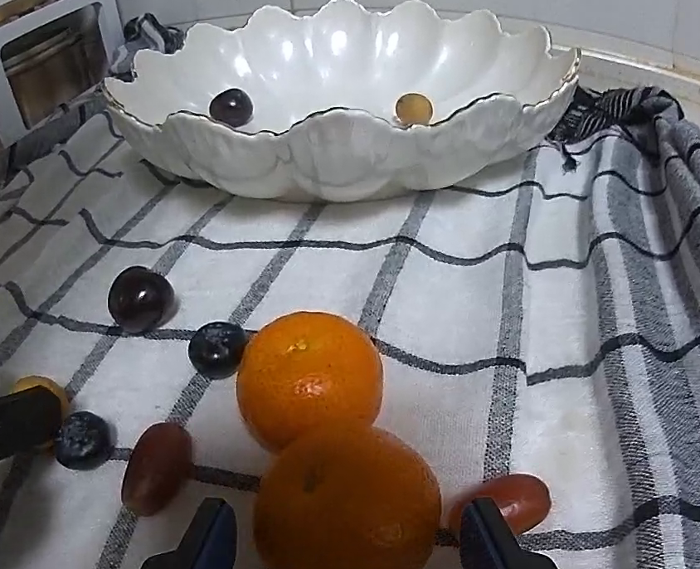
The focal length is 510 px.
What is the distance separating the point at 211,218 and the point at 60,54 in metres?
0.318

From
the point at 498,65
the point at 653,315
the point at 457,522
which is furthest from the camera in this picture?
the point at 498,65

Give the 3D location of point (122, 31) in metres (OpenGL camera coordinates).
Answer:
(-0.234, 0.277, -0.456)

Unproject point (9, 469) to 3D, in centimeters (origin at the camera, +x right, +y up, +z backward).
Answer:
(-12.9, -6.4, -15.2)

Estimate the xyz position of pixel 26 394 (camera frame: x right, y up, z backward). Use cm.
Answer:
(-10.3, -3.1, -13.6)

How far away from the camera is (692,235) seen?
7.36 inches

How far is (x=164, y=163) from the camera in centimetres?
24.9

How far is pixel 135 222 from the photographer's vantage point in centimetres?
27.2

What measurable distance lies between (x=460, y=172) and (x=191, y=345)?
142 millimetres

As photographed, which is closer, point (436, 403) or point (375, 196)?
point (436, 403)

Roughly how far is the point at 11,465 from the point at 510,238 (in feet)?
0.747

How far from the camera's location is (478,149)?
0.216 metres

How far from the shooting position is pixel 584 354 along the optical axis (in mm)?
177

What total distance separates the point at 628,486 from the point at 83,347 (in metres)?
0.213

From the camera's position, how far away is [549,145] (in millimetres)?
307

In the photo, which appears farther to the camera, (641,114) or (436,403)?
(641,114)

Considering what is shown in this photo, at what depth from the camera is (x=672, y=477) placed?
120mm

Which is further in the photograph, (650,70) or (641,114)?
(650,70)

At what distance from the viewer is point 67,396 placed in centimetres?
17.8

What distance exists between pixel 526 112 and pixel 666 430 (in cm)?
14.3

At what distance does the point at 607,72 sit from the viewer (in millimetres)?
369

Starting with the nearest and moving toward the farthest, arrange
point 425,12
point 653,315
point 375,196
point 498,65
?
1. point 653,315
2. point 375,196
3. point 498,65
4. point 425,12

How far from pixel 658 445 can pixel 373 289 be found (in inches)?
4.86
